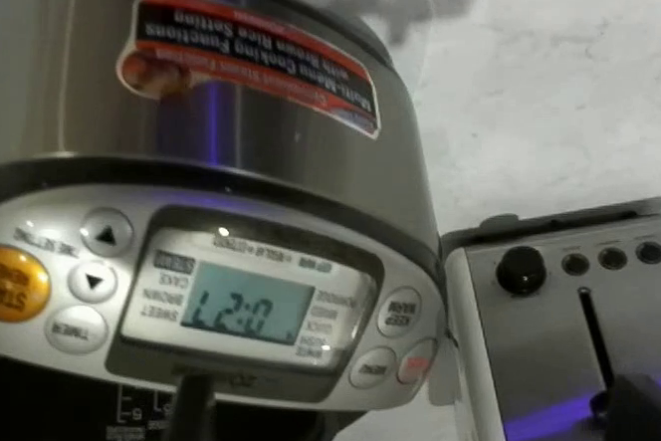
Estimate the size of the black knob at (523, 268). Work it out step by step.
Real size ≈ 2.9 cm
Edges: (511, 293), (533, 249)
Size in pixels = √((533 - 511)² + (293 - 249)²) = 49 px
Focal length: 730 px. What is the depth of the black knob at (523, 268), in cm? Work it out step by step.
Distance = focal length × real size / size in pixels = 730 × 2.9 / 49 = 43.2 cm
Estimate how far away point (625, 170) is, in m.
0.452
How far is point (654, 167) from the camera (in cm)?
44.9
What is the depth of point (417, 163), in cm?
29.7
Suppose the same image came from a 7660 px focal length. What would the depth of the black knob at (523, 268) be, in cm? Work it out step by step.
Distance = focal length × real size / size in pixels = 7660 × 2.9 / 49 = 453.3 cm
